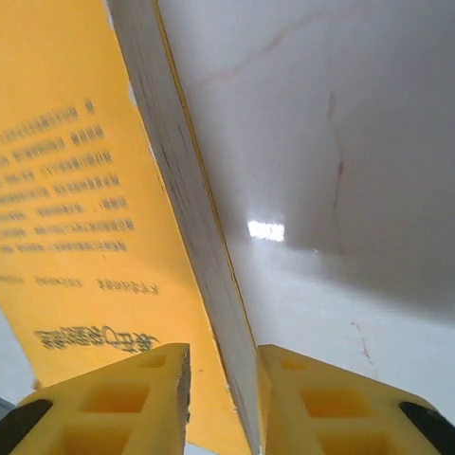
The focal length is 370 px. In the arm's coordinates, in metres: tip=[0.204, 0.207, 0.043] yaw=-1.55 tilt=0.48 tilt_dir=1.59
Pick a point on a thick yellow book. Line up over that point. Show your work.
Thick yellow book: pixel (40, 158)
Where the gripper would land: (267, 296)
Error right in the image ~ -0.077 m
Error up in the image ~ 0.037 m
Image right, in the arm's axes = (cos(yaw), sin(yaw)) = (cos(-1.55), sin(-1.55)) = (0.021, -1.000)
Image up, in the arm's axes = (-sin(yaw), cos(yaw)) = (1.000, 0.021)
Move = error right * image right + error up * image up = -0.077 * (0.021, -1.000) + 0.037 * (1.000, 0.021) = (0.035, 0.078) m
New position = tip + move = (0.204, 0.207) + (0.035, 0.078) = (0.239, 0.285) m
Length of the move = sqrt(0.035**2 + 0.078**2) = 0.085 m
Lined up before moving (within 0.02 m)? 0.085 >= 0.02, so no
